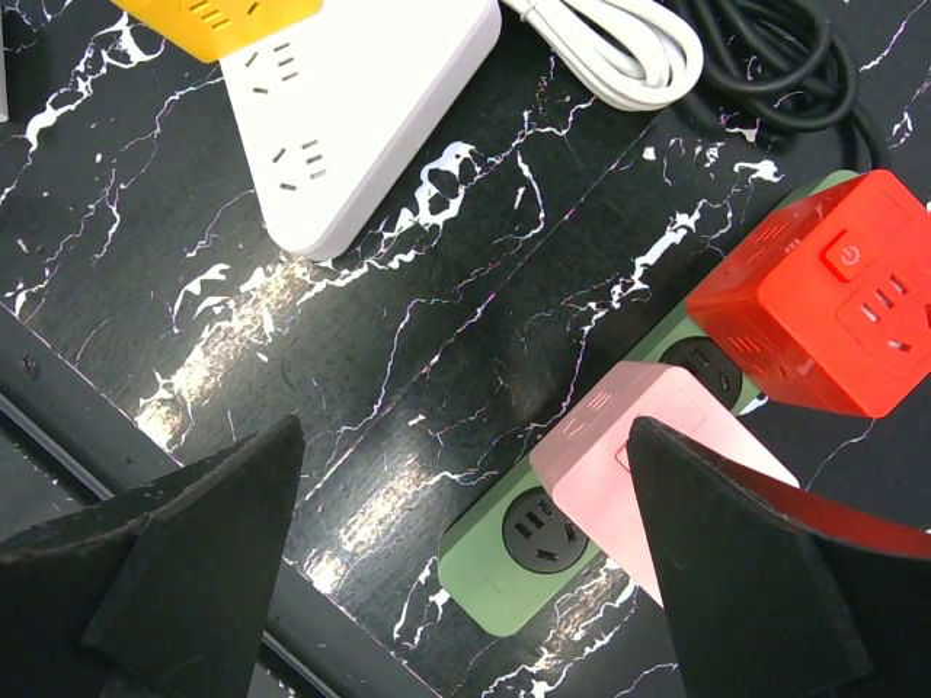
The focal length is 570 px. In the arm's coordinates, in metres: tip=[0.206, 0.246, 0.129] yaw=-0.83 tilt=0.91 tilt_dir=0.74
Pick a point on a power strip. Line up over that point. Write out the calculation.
Power strip: pixel (341, 95)
Where the gripper would land: (468, 408)
Error right in the image ≈ -0.050 m
Error up in the image ≈ 0.127 m
Image right, in the arm's axes = (cos(yaw), sin(yaw)) = (cos(-0.83), sin(-0.83)) = (0.675, -0.738)
Image up, in the arm's axes = (-sin(yaw), cos(yaw)) = (0.738, 0.675)
Move = error right × image right + error up × image up = -0.050 × (0.675, -0.738) + 0.127 × (0.738, 0.675) = (0.060, 0.123) m
New position = tip + move = (0.206, 0.246) + (0.060, 0.123) = (0.266, 0.369) m
Length of the move = √(0.060² + 0.123²) = 0.137 m
Lined up already (within 0.02 m)? 0.137 ≥ 0.02, so no
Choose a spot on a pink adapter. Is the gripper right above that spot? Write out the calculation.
Pink adapter: pixel (579, 464)
Where the gripper would land: (468, 408)
Error right in the image ≈ 0.035 m
Error up in the image ≈ -0.013 m
Image right, in the arm's axes = (cos(yaw), sin(yaw)) = (cos(-0.83), sin(-0.83)) = (0.675, -0.738)
Image up, in the arm's axes = (-sin(yaw), cos(yaw)) = (0.738, 0.675)
Move = error right × image right + error up × image up = 0.035 × (0.675, -0.738) + (-0.013) × (0.738, 0.675) = (0.014, -0.035) m
New position = tip + move = (0.206, 0.246) + (0.014, -0.035) = (0.220, 0.211) m
Length of the move = √(0.014² + (-0.035)²) = 0.038 m
Lined up (within 0.02 m)? 0.038 ≥ 0.02, so no
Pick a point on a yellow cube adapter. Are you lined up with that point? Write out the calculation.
Yellow cube adapter: pixel (211, 29)
Where the gripper would land: (468, 408)
Error right in the image ≈ -0.096 m
Error up in the image ≈ 0.148 m
Image right, in the arm's axes = (cos(yaw), sin(yaw)) = (cos(-0.83), sin(-0.83)) = (0.675, -0.738)
Image up, in the arm's axes = (-sin(yaw), cos(yaw)) = (0.738, 0.675)
Move = error right × image right + error up × image up = -0.096 × (0.675, -0.738) + 0.148 × (0.738, 0.675) = (0.044, 0.171) m
New position = tip + move = (0.206, 0.246) + (0.044, 0.171) = (0.250, 0.417) m
Length of the move = √(0.044² + 0.171²) = 0.177 m
Lined up (within 0.02 m)? 0.177 ≥ 0.02, so no
